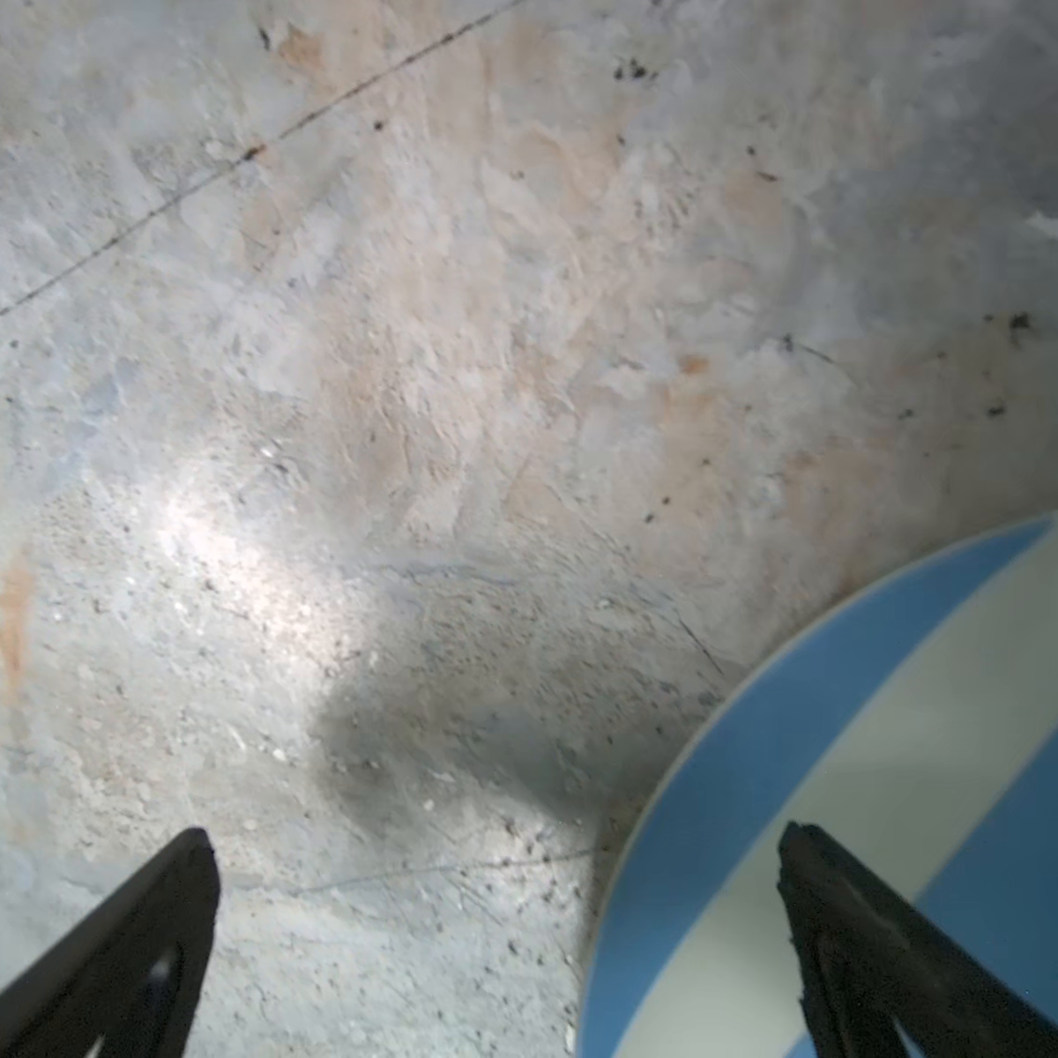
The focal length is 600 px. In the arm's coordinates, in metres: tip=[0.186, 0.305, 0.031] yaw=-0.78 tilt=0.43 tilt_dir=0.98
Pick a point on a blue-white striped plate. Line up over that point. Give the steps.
Blue-white striped plate: pixel (1039, 721)
Spot straight below the gripper: (499, 785)
Offset right in the image ≈ 0.098 m
Offset up in the image ≈ 0.016 m
Image right, in the arm's axes = (cos(yaw), sin(yaw)) = (cos(-0.78), sin(-0.78)) = (0.711, -0.703)
Image up, in the arm's axes = (-sin(yaw), cos(yaw)) = (0.703, 0.711)
Move = offset right · image right + offset up · image up = 0.098 · (0.711, -0.703) + 0.016 · (0.703, 0.711) = (0.081, -0.058) m
Goal = tip + move = (0.186, 0.305) + (0.081, -0.058) = (0.267, 0.247) m
Distance to move = √(0.081² + (-0.058)²) = 0.100 m
Lined up before the move (within 0.02 m)? 0.100 ≥ 0.02, so no
